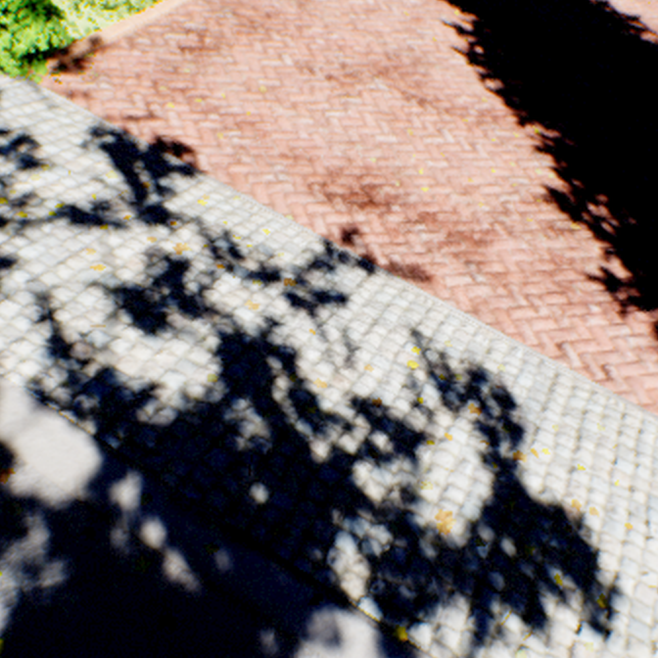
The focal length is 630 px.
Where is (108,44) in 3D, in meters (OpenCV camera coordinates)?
(-2.82, -3.67, 8.37)

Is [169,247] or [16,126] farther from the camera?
[16,126]

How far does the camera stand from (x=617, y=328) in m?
6.62

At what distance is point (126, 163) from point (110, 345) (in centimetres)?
263

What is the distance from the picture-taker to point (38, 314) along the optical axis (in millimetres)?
5120

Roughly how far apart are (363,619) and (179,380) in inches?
87.6

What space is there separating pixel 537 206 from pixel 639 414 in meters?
3.03

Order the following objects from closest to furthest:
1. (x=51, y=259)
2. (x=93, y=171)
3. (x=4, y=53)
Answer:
(x=51, y=259) → (x=93, y=171) → (x=4, y=53)

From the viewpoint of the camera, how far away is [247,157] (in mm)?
7394

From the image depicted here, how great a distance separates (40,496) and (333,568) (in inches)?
77.0

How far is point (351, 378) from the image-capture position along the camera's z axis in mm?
5334

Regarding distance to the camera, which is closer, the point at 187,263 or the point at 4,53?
the point at 187,263

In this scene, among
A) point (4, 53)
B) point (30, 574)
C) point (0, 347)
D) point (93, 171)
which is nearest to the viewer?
point (30, 574)

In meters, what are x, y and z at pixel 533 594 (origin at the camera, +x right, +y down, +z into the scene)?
(1.46, 1.88, 4.31)

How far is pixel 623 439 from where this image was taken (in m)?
5.60

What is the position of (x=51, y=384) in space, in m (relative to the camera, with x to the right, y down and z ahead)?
(-2.01, 0.41, 4.71)

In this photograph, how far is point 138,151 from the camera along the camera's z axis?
7.05 metres

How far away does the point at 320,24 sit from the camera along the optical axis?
9682mm

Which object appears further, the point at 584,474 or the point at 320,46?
the point at 320,46

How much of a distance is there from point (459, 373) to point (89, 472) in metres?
3.20

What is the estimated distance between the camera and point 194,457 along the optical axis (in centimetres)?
451

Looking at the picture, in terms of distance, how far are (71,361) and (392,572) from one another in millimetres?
2844

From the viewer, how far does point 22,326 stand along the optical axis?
16.4 ft
